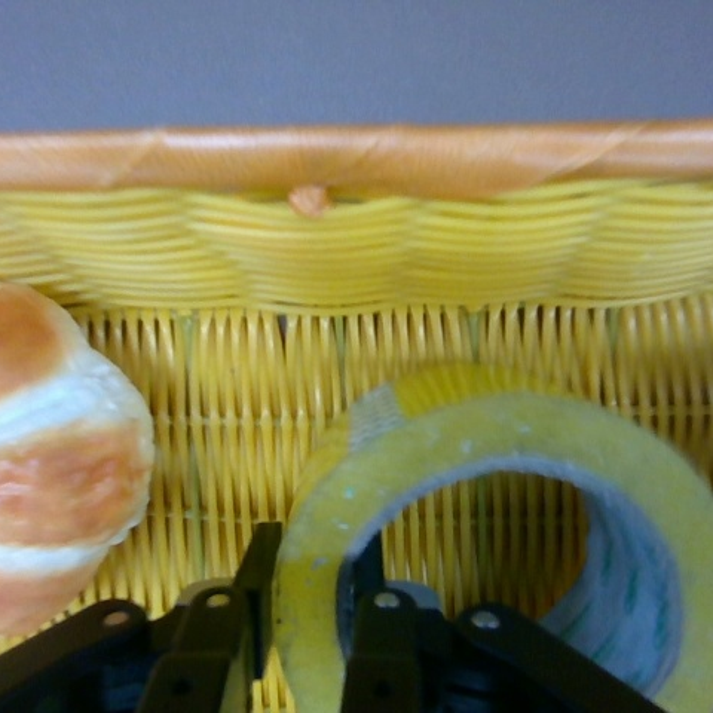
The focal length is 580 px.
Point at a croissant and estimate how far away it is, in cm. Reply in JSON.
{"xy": [6, 444], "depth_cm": 13.2}
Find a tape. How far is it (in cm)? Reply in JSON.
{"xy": [526, 431], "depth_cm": 13.2}
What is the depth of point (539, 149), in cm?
11.1
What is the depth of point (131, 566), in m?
0.186
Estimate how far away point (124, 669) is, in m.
0.106
